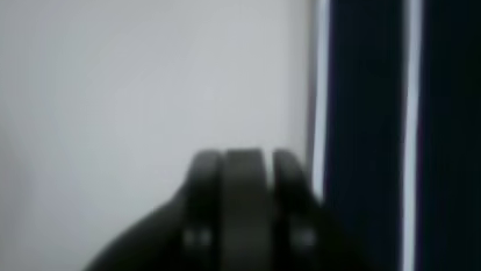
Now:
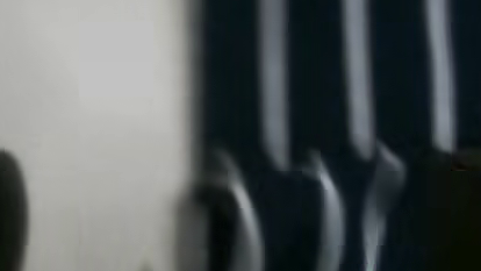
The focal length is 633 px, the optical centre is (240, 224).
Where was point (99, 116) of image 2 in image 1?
[261, 29]
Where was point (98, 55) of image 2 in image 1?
out of view
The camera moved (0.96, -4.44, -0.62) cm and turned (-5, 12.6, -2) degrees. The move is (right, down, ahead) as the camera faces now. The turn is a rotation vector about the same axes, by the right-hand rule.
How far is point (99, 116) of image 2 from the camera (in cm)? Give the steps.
In image 1: (261, 29)
Lens distortion: small
Corrected for the turn = (261, 29) rotated by (5, -12.6, 2) degrees = (127, -39)
Disparity in y = -39 - 116 = -155 px
Pixels from centre = -39 - 224 = -263 px
Depth = (focal length · move down - pixels from centre · move ahead) / disparity = (633 · (-4.44) - (-263) · (-0.62)) / (-155) = (-2810.52 - 163.06) / (-155) = -2973.58 / (-155) = 19.2 cm
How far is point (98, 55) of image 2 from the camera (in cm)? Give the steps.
In image 1: out of view, so can't triangulate
Estimated depth ≈ 19.2 cm
